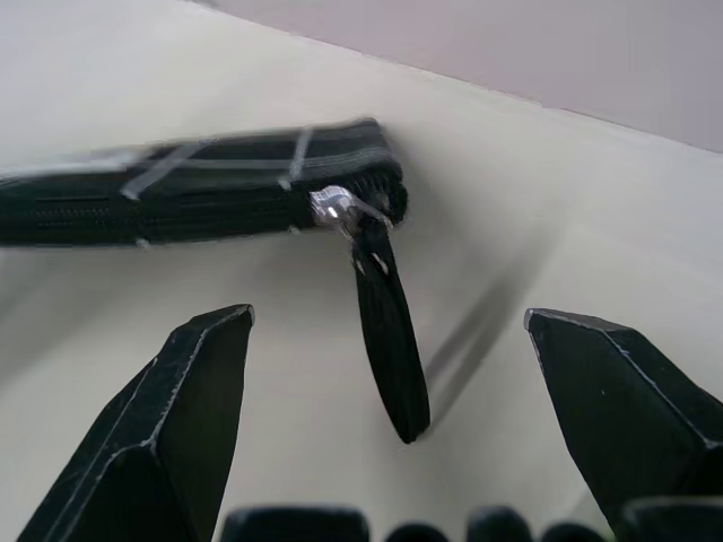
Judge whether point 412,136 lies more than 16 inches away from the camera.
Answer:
no
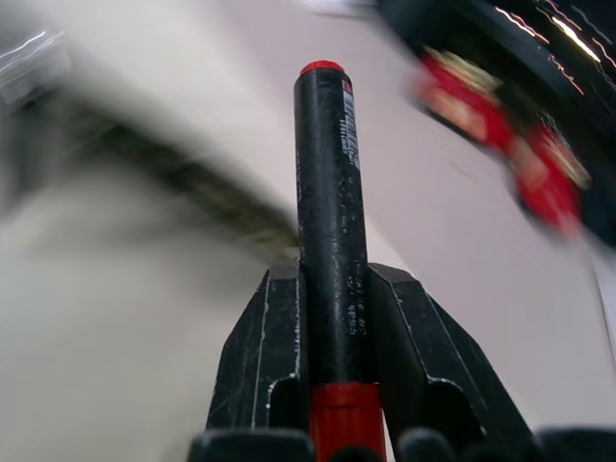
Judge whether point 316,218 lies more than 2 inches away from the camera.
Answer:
yes
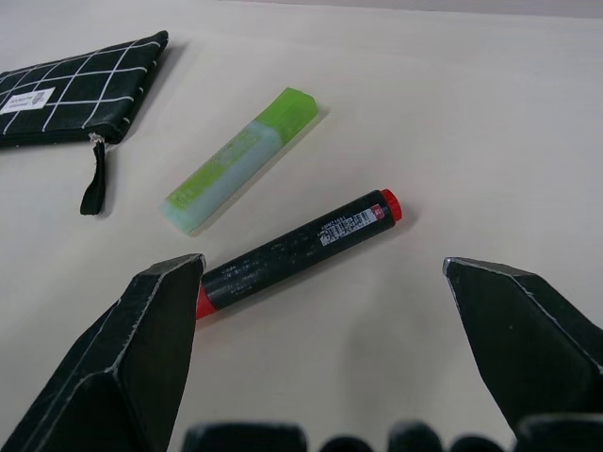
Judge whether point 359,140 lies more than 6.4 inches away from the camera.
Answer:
yes
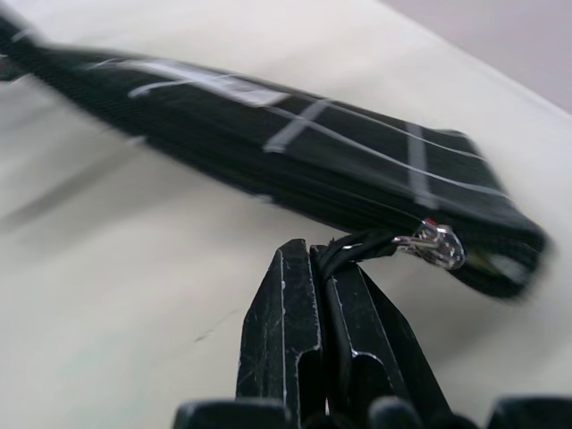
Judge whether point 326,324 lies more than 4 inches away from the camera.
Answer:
no
